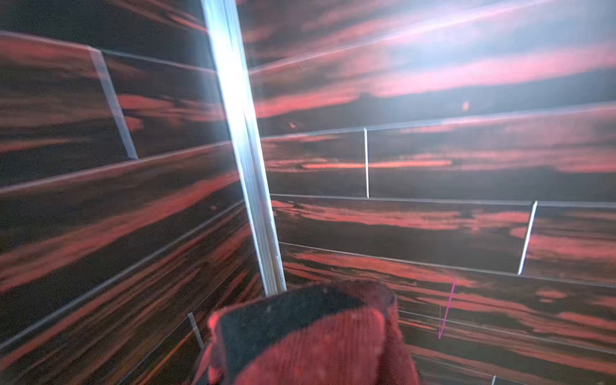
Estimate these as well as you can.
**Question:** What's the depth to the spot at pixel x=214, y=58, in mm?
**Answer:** 340

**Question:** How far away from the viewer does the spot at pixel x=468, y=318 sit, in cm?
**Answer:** 36.7

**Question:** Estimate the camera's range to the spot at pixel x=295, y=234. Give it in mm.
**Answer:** 437

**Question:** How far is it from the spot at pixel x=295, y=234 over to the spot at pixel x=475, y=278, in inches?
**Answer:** 12.3

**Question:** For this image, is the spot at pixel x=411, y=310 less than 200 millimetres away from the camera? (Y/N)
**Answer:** N

